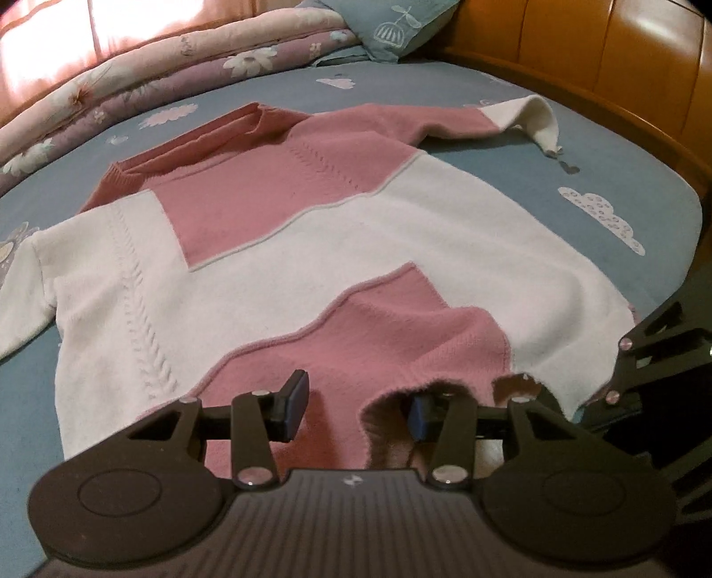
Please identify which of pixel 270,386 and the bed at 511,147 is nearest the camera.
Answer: Pixel 270,386.
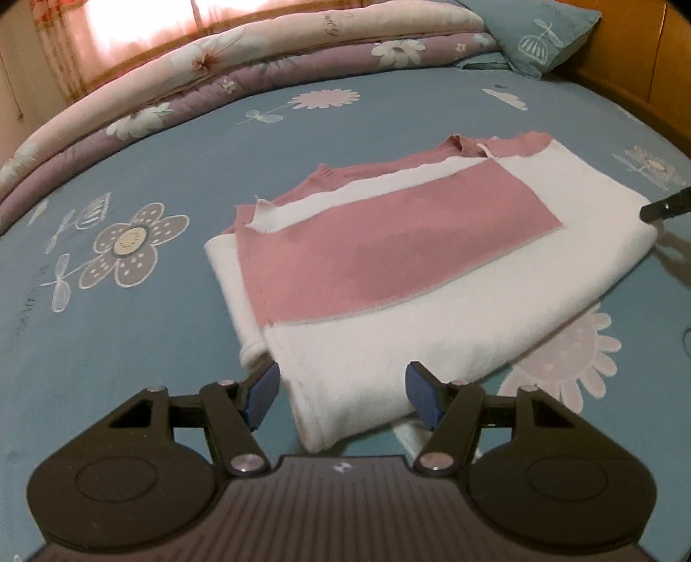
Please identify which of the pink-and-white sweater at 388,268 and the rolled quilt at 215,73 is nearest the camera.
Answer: The pink-and-white sweater.
